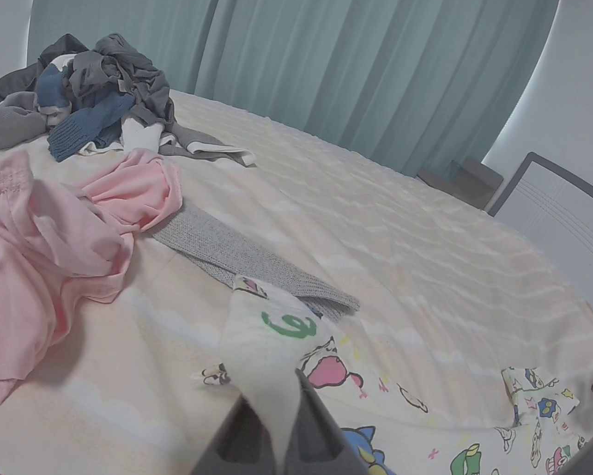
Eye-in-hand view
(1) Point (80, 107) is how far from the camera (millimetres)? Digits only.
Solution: 265
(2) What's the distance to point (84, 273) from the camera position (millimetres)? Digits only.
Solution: 117
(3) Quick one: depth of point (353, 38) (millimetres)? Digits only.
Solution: 953
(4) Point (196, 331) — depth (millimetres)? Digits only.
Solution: 158
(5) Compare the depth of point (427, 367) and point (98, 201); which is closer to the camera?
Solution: point (98, 201)
